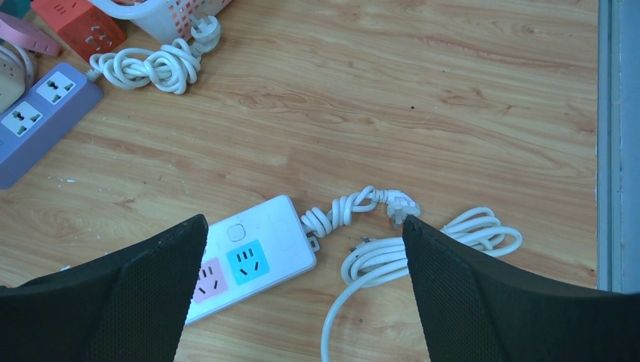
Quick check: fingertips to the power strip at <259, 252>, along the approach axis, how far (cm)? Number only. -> 6.7
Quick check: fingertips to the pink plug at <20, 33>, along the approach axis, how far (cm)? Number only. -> 28.8
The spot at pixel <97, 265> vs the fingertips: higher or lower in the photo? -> lower
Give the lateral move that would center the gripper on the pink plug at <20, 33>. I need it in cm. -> left by 33.9
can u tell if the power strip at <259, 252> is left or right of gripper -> left
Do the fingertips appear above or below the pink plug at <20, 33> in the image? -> below
